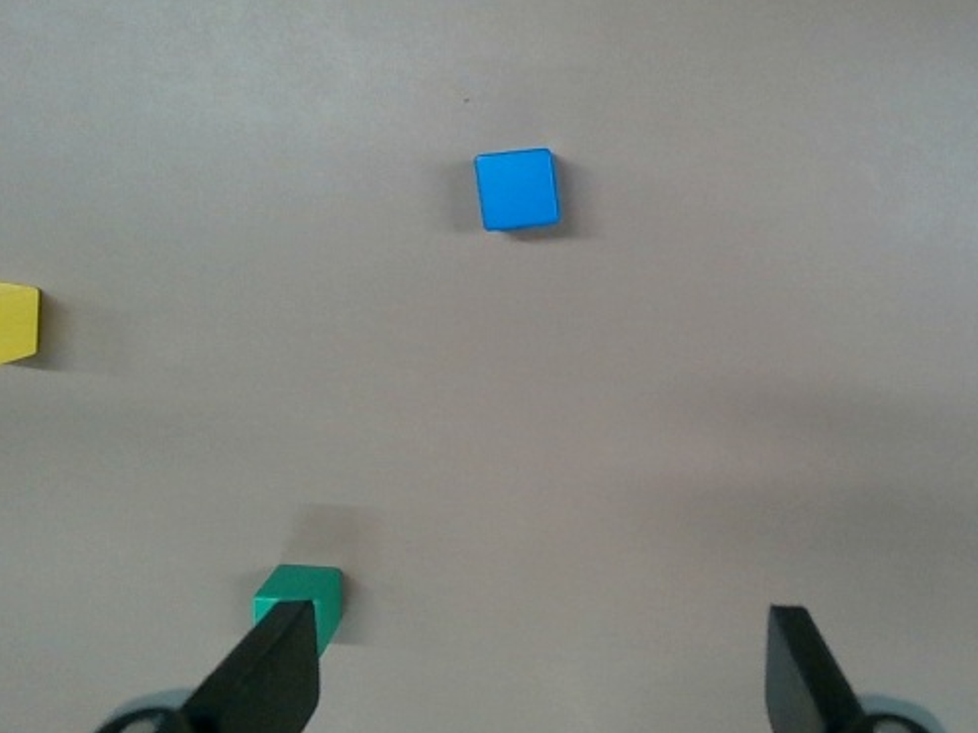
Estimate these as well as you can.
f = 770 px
Reply with right or left: which side of the green cube at <293, 581> is the bright blue matte cube at <513, 179> on in the image?
Right.
Please say whether the bright blue matte cube at <513, 179> is too wide for gripper fingers that open to 4.1 in.
No.
Image-space vertical direction of the bright blue matte cube at <513, 179> relative to the green cube at <293, 581>: up or down?
Up.
